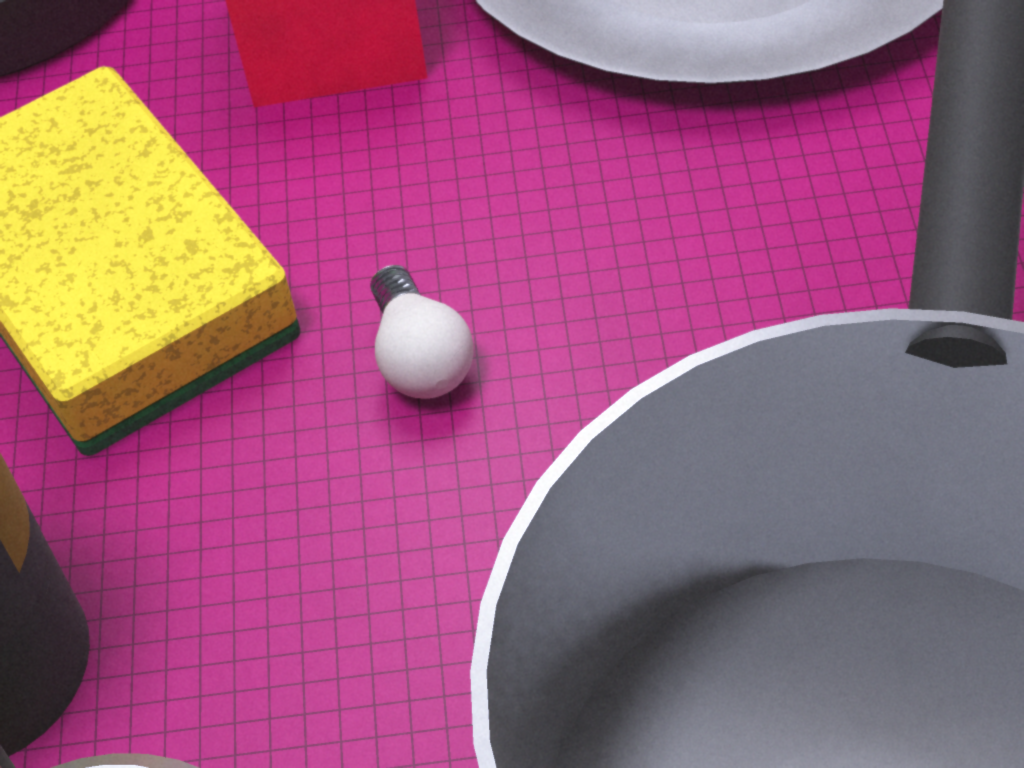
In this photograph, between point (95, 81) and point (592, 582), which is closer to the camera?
point (592, 582)

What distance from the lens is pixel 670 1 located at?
587 millimetres

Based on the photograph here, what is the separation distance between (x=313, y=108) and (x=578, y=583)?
0.750 feet

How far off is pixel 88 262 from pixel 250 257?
45mm

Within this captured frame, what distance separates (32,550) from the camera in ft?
1.396

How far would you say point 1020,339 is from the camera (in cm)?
38.5

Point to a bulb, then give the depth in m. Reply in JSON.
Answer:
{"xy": [418, 338], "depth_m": 0.485}

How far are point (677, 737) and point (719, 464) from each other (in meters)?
0.068

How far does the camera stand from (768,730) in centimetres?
43.3

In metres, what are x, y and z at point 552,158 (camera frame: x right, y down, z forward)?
(0.012, -0.068, 0.555)

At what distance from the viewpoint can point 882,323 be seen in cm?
38.9

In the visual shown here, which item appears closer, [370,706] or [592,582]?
[592,582]

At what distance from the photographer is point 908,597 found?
45.1 cm

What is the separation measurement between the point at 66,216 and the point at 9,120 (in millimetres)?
46

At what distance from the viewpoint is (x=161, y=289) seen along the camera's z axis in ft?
1.637

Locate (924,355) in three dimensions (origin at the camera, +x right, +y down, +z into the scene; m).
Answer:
(0.088, -0.006, 0.395)

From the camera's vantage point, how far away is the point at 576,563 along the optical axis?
39.8 centimetres
